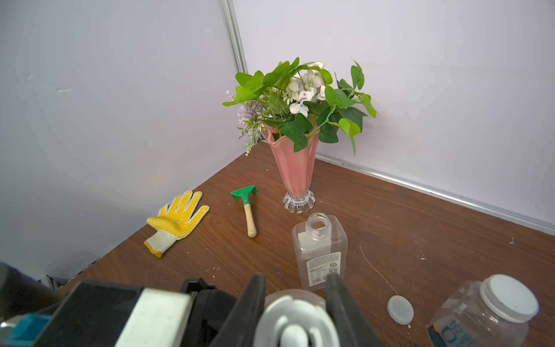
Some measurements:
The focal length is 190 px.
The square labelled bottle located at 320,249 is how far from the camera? The distance from the camera to the square labelled bottle located at 320,249 comes out to 319 mm.
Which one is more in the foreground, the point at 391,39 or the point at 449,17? Out of the point at 391,39 and the point at 449,17, closest to the camera is the point at 449,17.
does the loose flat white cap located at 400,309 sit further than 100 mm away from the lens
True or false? true
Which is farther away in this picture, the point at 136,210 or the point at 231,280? Of the two, the point at 136,210 and the point at 231,280, the farther is the point at 136,210.
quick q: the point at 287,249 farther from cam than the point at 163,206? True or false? false
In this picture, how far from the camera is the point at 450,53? The camera is separated from the point at 450,53 by 382 mm.
